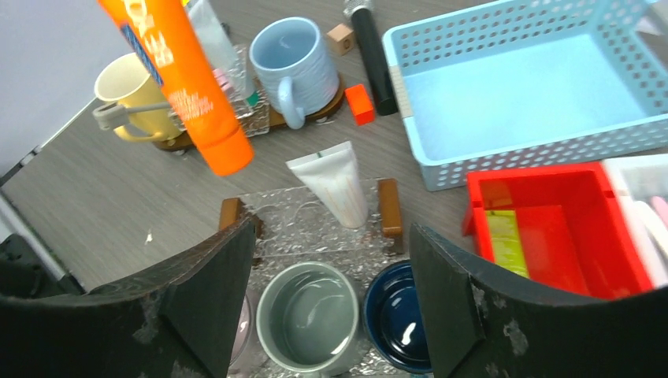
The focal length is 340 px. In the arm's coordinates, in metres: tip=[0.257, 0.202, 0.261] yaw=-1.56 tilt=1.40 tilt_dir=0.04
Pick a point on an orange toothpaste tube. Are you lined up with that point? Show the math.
Orange toothpaste tube: pixel (151, 21)
Where the gripper would land if lowered vertically: (372, 302)
Error right in the picture ~ -0.078 m
Error up in the picture ~ 0.094 m
Picture right, in the arm's axes = (cos(yaw), sin(yaw)) = (cos(-1.56), sin(-1.56)) = (0.011, -1.000)
Picture up, in the arm's axes = (-sin(yaw), cos(yaw)) = (1.000, 0.011)
Move = error right * picture right + error up * picture up = -0.078 * (0.011, -1.000) + 0.094 * (1.000, 0.011) = (0.093, 0.079) m
Goal = tip + move = (0.257, 0.202) + (0.093, 0.079) = (0.350, 0.281) m
Length of the move = sqrt(0.093**2 + 0.079**2) = 0.122 m
Lined up (within 0.02 m)? 0.122 >= 0.02, so no
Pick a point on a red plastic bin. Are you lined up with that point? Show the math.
Red plastic bin: pixel (580, 255)
Where the gripper would land if lowered vertically: (372, 302)
Error right in the picture ~ 0.204 m
Error up in the picture ~ 0.050 m
Picture right, in the arm's axes = (cos(yaw), sin(yaw)) = (cos(-1.56), sin(-1.56)) = (0.011, -1.000)
Picture up, in the arm's axes = (-sin(yaw), cos(yaw)) = (1.000, 0.011)
Move = error right * picture right + error up * picture up = 0.204 * (0.011, -1.000) + 0.050 * (1.000, 0.011) = (0.052, -0.203) m
Goal = tip + move = (0.257, 0.202) + (0.052, -0.203) = (0.309, -0.001) m
Length of the move = sqrt(0.052**2 + (-0.203)**2) = 0.210 m
Lined up (within 0.02 m)? 0.210 >= 0.02, so no
